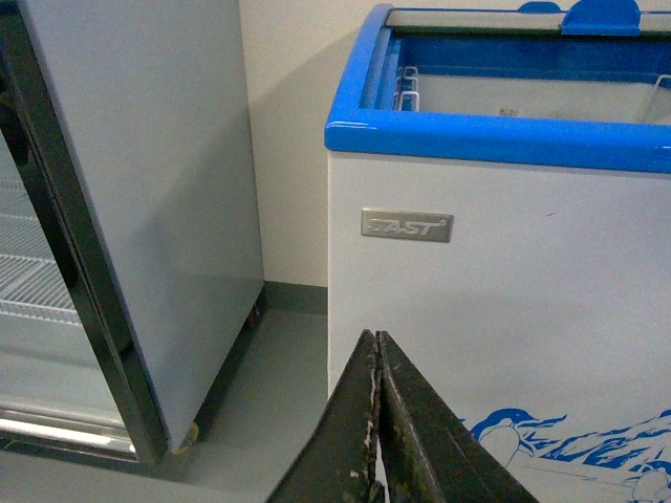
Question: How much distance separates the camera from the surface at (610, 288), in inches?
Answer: Approximately 13.5 in

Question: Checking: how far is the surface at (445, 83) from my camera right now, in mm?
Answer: Approximately 759 mm

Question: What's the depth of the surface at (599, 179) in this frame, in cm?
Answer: Approximately 29.7 cm

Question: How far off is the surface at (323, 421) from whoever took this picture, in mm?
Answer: Approximately 69 mm

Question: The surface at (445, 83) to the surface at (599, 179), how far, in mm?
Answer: Approximately 531 mm

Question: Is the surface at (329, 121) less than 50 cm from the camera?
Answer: Yes

